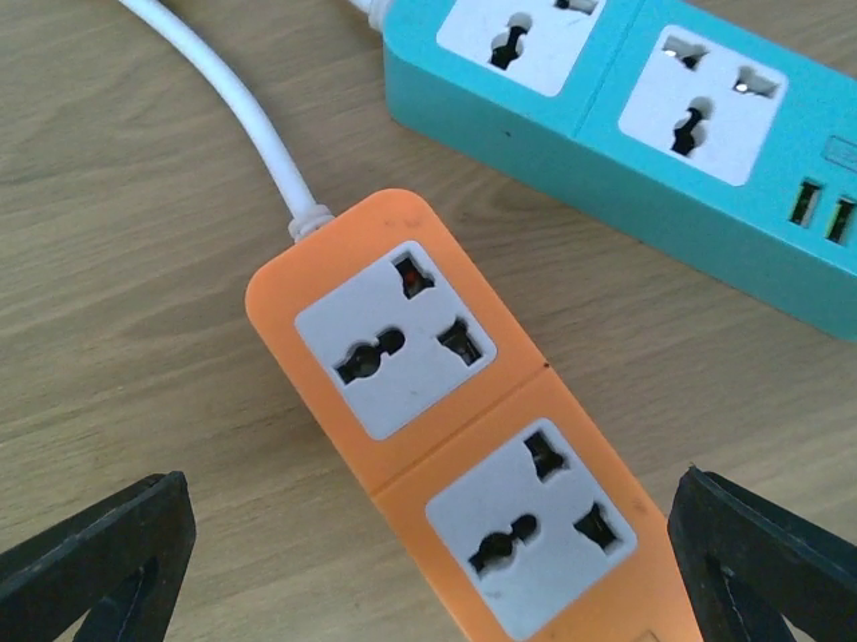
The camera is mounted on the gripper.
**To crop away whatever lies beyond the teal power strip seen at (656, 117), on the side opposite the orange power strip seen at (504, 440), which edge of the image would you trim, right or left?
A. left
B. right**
B

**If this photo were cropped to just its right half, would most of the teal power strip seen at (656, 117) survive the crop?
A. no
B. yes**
B

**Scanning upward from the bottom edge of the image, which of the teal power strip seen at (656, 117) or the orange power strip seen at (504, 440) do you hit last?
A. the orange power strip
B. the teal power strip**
B

